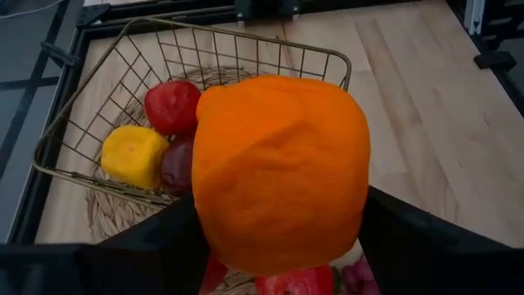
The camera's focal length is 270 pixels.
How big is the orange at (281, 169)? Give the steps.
Actual size: about 6.6 cm
Edges: (281, 76), (281, 273)
Size in pixels = 273 - 76 = 197 px
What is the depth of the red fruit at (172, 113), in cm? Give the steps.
Actual size: about 7.1 cm
Edges: (172, 81), (172, 134)
Size in pixels = 134 - 81 = 53 px
Distance = focal length * actual size / size in pixels = 270 * 7.1 / 53 = 36.2 cm
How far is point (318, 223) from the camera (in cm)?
7.9
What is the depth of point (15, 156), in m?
1.370
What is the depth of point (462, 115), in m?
0.408
